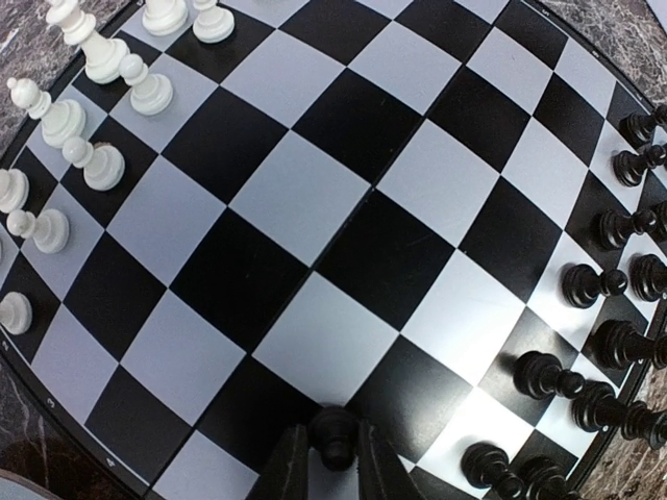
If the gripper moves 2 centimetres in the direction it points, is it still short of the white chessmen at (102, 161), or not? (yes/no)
yes
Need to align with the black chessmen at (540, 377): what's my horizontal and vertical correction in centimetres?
right: 6.5 centimetres, up: 1.2 centimetres
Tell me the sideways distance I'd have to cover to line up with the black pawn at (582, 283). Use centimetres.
right: 8.3 centimetres
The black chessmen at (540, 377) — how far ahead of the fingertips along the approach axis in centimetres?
0.7 centimetres
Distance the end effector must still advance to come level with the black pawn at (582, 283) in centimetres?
2.3 centimetres
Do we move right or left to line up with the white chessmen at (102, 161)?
left
